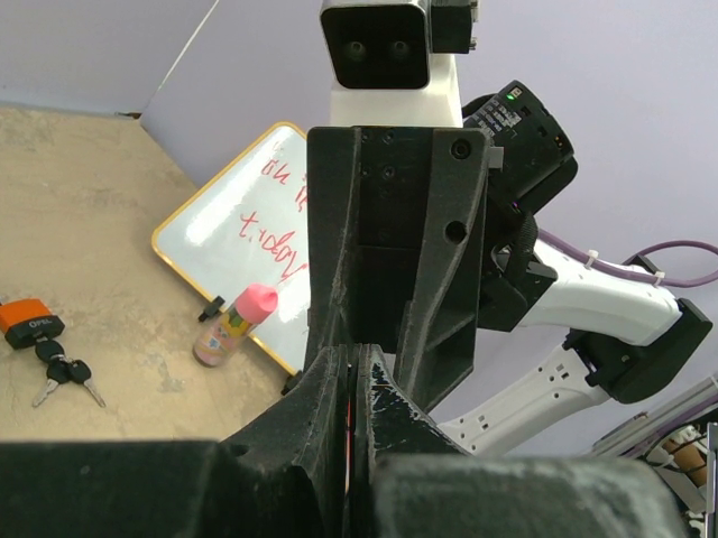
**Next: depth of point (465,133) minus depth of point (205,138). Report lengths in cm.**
-74.7 cm

